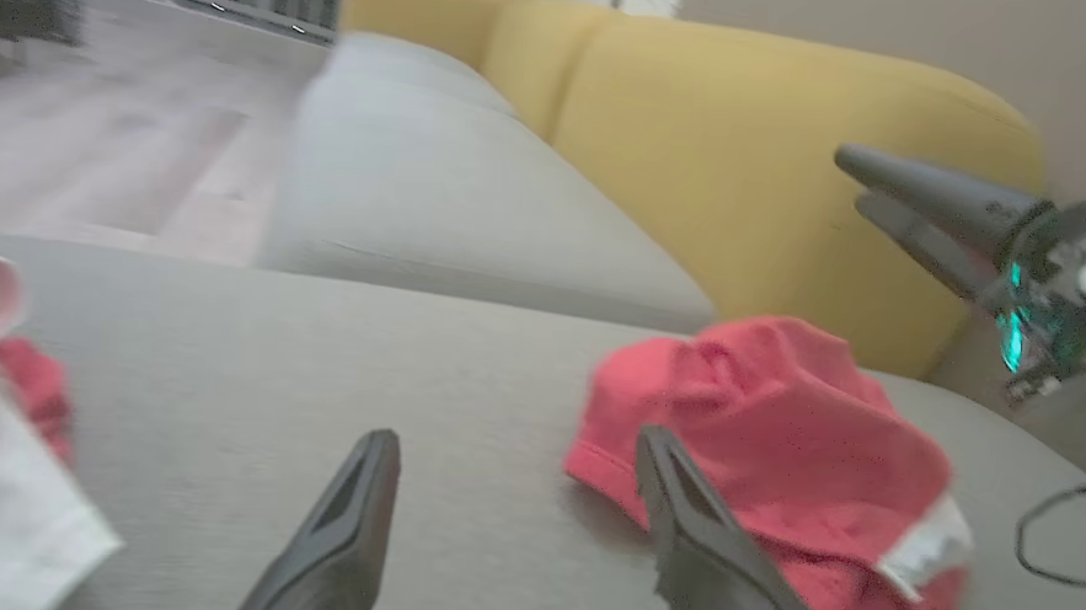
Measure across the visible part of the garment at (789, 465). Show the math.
Real size: about 20.9 cm
Opposite edges: (621, 350), (961, 584)
Size in the image = sqrt((961 - 621)^2 + (584 - 350)^2) = 413 px
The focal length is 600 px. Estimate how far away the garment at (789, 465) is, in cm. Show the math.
Depth = focal length * real size / size in the image = 600 * 20.9 / 413 = 30.4 cm
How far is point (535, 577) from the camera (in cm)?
25.0
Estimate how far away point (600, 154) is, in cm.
133.0
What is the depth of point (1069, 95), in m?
0.746
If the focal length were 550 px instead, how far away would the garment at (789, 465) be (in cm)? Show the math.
Depth = focal length * real size / size in the image = 550 * 20.9 / 413 = 27.8 cm
